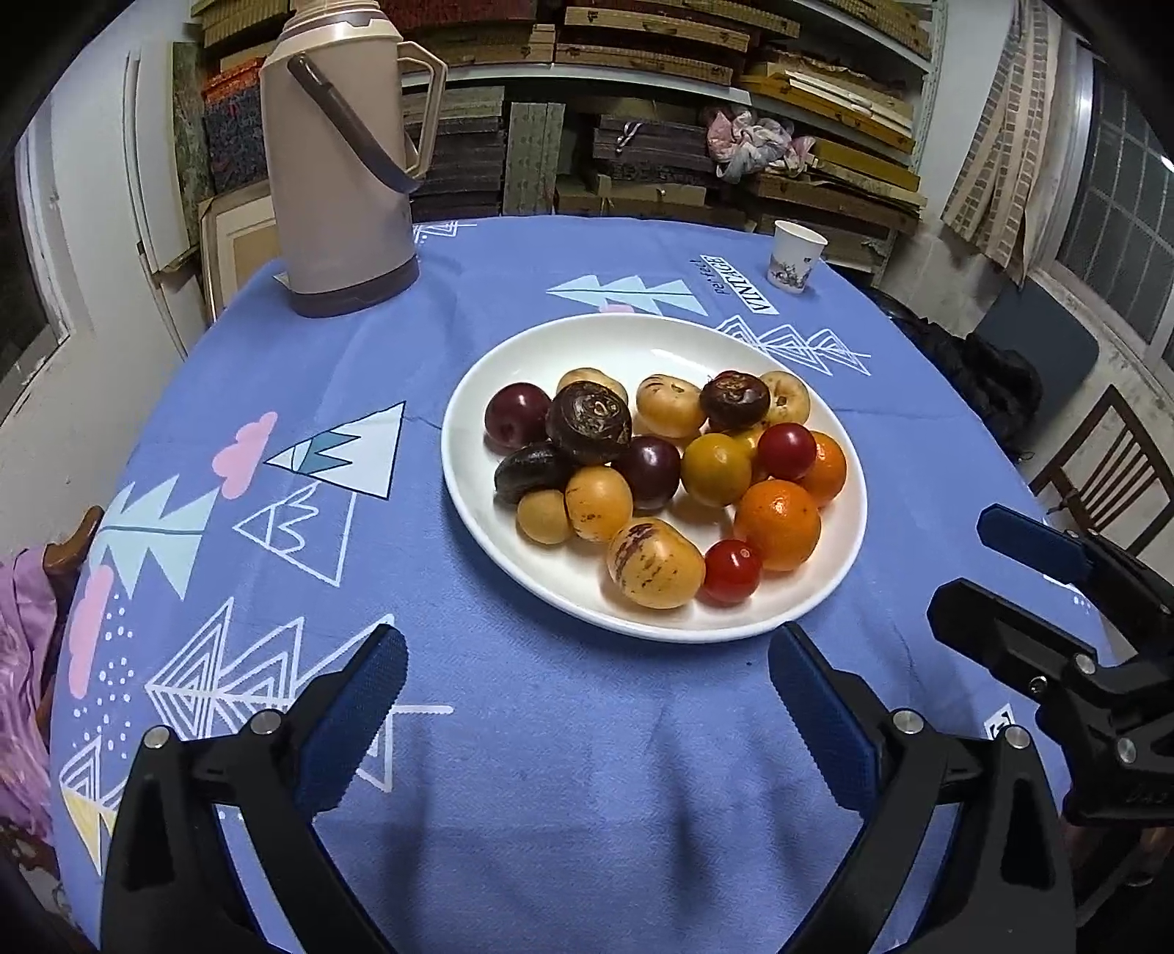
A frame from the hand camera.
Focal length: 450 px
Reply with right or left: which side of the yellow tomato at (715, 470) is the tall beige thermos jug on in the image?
left
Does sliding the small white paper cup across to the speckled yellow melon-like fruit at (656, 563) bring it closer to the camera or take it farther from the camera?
closer
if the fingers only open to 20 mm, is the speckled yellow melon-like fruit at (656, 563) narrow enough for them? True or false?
False
